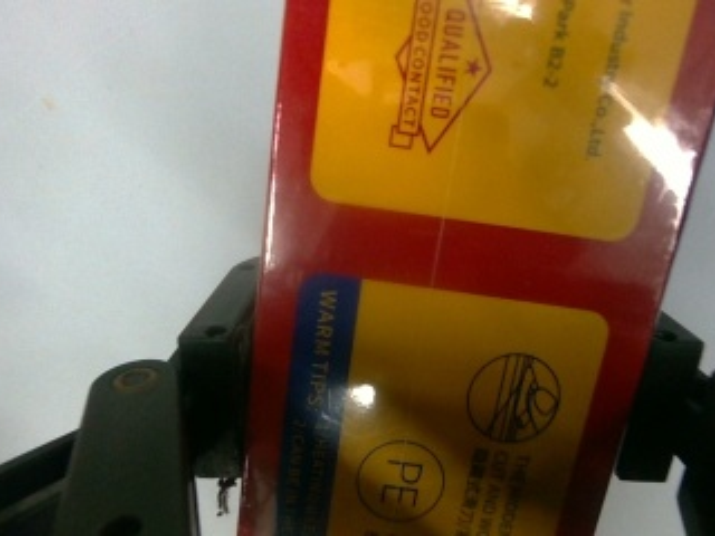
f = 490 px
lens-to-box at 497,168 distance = 54 millimeters
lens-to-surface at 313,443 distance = 64 millimeters
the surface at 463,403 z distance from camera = 61 millimeters
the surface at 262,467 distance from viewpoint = 65 millimeters
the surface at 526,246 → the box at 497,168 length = 10 millimeters
